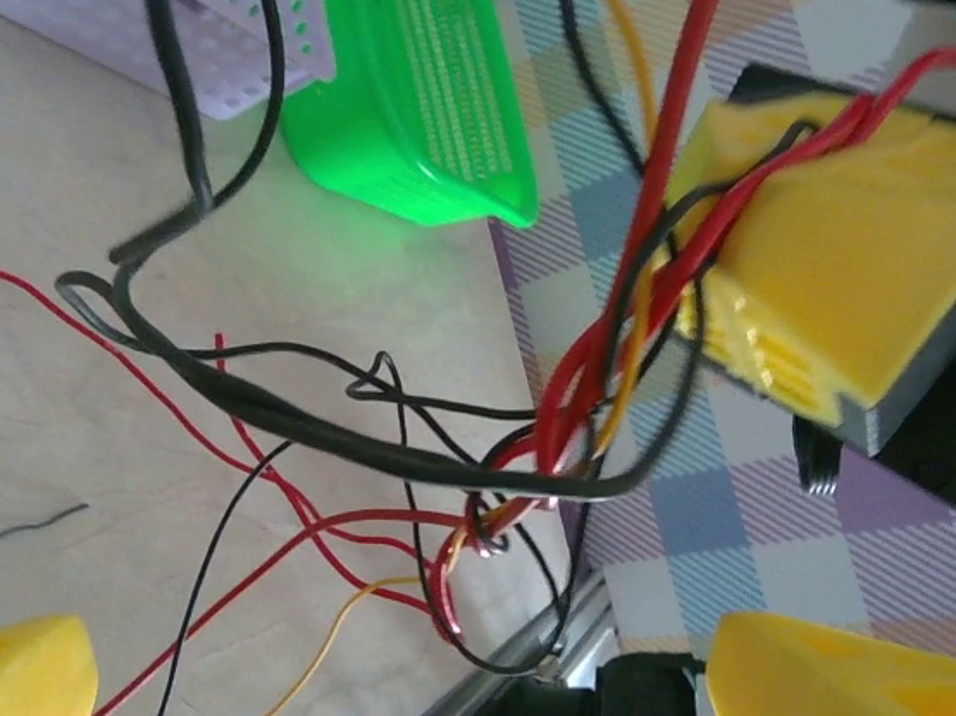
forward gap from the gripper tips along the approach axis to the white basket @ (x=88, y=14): 0.28 metres.
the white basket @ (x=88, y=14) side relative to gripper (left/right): Left.
